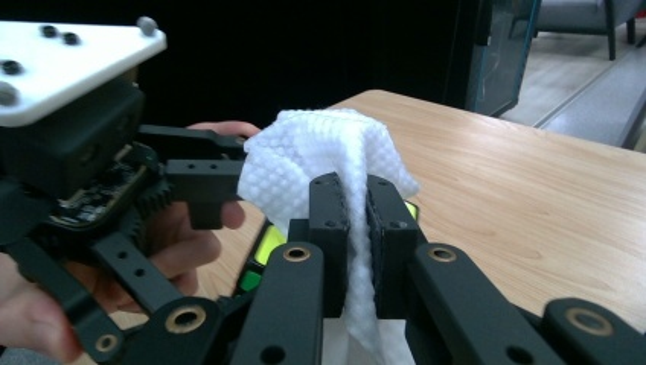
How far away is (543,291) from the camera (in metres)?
0.268

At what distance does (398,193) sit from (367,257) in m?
0.019

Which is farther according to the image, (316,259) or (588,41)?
(588,41)

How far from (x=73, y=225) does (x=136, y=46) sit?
7.1cm

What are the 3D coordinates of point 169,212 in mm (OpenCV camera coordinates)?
(-85, 17, 184)

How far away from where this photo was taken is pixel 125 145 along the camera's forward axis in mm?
134

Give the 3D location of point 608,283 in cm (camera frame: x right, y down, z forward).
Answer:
(23.3, 8.3, 26.7)

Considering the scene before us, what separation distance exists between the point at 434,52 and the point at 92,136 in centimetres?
144.4

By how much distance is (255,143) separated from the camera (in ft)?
0.444

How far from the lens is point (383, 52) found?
1.482 metres

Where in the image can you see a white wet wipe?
(320,161)

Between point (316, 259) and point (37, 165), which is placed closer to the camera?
point (316, 259)

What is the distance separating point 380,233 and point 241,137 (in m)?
0.126

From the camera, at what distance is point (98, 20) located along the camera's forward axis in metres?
0.852

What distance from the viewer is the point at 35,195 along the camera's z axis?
0.123m

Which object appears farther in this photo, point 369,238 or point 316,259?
point 369,238

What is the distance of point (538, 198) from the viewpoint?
359 millimetres

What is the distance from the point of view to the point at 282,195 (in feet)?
0.359
